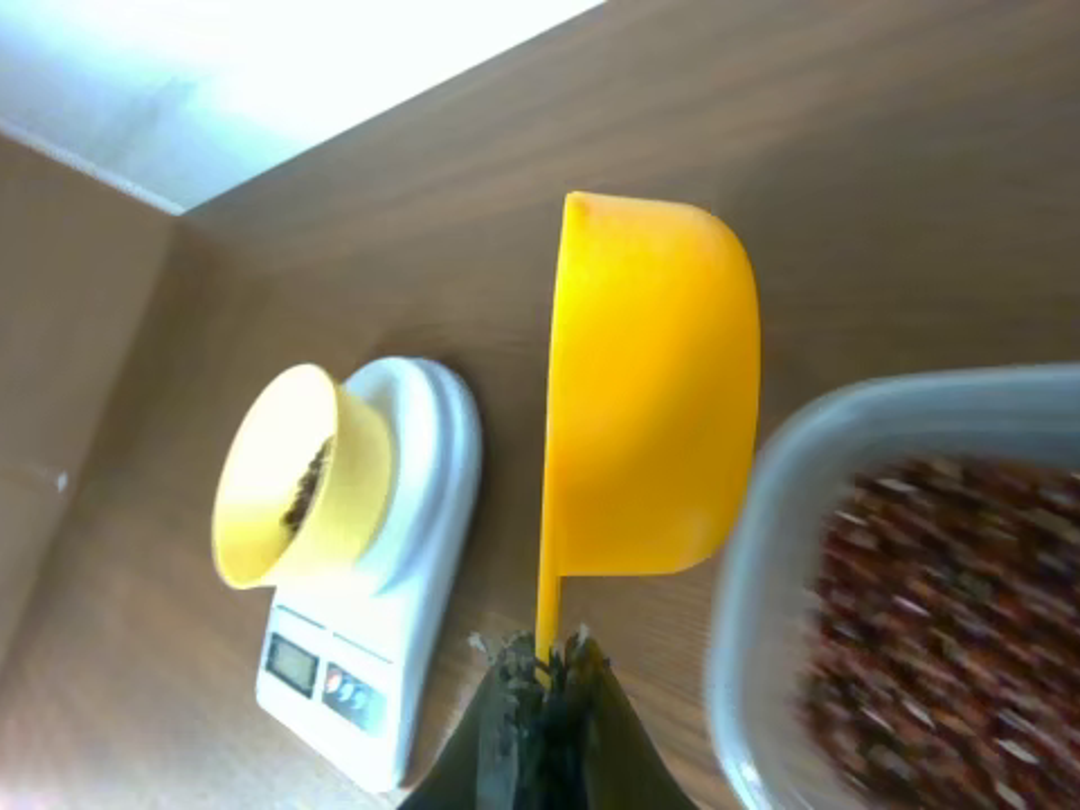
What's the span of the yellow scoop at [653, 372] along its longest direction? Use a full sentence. At its longest, the yellow scoop at [653, 372] measures roughly 56 millimetres.
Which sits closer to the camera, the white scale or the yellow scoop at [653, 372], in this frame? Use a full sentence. Weighing the white scale against the yellow scoop at [653, 372] for camera distance, the nearer is the yellow scoop.
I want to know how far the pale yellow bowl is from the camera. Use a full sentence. The photo places the pale yellow bowl at a depth of 424 millimetres.
